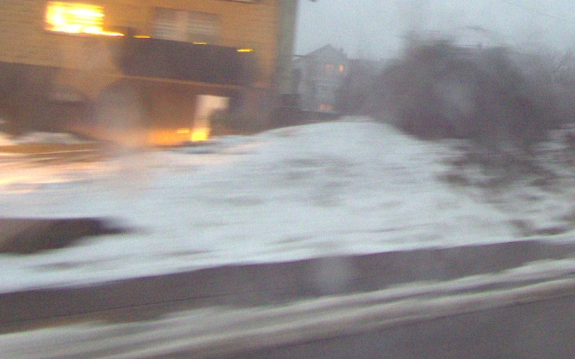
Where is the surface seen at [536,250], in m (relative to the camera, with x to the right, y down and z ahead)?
(3.03, 0.85, 6.82)

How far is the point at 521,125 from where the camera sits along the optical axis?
957 cm

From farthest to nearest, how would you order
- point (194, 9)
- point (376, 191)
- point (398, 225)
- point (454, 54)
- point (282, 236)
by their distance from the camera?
1. point (194, 9)
2. point (454, 54)
3. point (376, 191)
4. point (398, 225)
5. point (282, 236)

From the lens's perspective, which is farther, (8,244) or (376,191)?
(376,191)

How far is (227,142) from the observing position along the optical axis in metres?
9.87

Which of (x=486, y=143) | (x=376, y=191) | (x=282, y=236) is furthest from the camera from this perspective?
(x=486, y=143)

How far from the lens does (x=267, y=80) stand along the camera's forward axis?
17.4m

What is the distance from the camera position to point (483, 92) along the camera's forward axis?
32.8ft

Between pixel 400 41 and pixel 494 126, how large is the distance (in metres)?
3.60

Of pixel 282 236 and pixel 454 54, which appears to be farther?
pixel 454 54

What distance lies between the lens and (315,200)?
778 cm

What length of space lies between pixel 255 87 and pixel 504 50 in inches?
340

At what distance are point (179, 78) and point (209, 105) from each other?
4.62 m

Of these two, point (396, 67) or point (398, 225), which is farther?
point (396, 67)

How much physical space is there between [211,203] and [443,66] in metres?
4.97

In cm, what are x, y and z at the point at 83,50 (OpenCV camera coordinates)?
(-589, -371, 1845)

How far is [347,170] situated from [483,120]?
314 centimetres

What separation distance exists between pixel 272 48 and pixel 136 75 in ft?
14.3

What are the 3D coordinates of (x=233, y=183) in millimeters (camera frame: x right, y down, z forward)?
(-650, 36, 7692)

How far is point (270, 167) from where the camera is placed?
806cm

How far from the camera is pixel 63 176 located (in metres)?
7.73

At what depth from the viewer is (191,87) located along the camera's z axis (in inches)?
791

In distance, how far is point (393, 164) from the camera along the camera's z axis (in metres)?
8.62
